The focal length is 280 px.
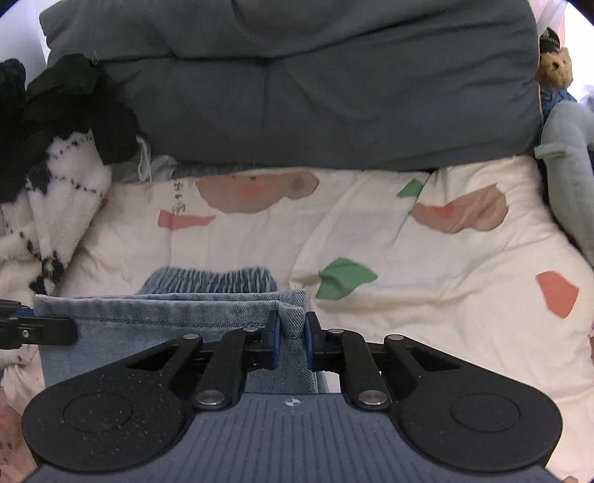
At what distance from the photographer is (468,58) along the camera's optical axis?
224mm

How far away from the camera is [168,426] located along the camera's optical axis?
0.149ft

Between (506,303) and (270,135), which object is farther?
(270,135)

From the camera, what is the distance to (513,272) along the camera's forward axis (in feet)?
0.834

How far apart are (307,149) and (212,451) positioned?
1.364ft

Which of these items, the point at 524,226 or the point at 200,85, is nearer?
the point at 524,226

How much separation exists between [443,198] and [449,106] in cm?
13.2

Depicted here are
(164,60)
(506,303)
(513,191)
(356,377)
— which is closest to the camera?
(356,377)

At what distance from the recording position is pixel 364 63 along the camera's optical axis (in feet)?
0.971

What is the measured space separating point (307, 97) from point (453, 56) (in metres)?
0.215

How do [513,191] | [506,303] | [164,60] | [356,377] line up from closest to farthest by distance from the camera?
[356,377], [506,303], [513,191], [164,60]

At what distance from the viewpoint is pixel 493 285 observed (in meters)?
0.258

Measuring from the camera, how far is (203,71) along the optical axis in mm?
356

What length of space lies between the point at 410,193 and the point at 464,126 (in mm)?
131

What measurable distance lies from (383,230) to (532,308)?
21.6 cm

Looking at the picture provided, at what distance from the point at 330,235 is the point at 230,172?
0.228 meters

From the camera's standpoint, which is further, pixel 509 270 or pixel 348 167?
pixel 348 167

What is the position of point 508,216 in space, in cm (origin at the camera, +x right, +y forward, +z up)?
(28.1, 28.7, 5.1)

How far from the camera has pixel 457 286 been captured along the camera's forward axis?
27.0cm

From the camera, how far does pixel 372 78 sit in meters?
0.305

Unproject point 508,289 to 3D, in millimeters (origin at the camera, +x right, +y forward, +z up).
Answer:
(243, 248, -40)

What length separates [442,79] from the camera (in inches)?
10.35

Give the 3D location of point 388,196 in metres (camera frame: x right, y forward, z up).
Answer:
(0.127, 0.370, 0.083)
